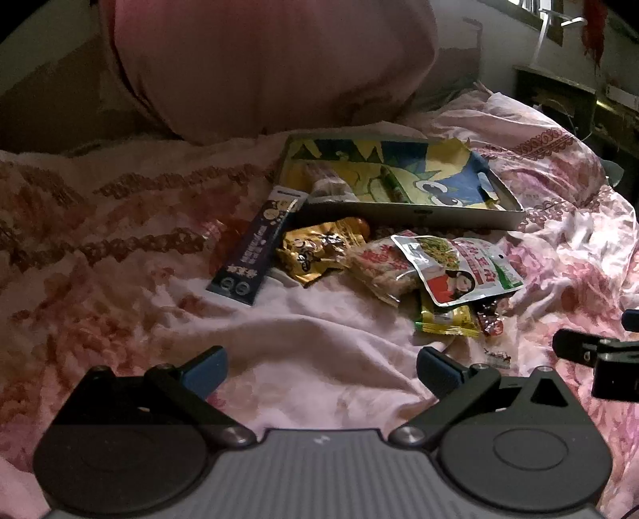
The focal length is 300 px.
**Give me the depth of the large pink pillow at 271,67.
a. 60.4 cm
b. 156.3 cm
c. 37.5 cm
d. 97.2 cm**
a. 60.4 cm

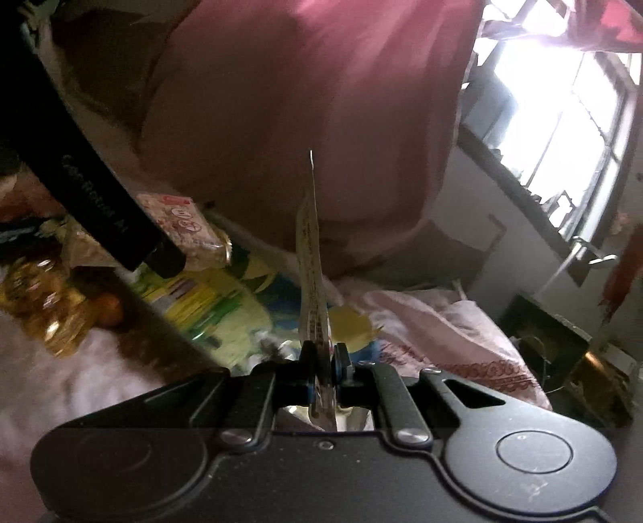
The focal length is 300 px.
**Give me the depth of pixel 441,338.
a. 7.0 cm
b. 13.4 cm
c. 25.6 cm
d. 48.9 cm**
d. 48.9 cm

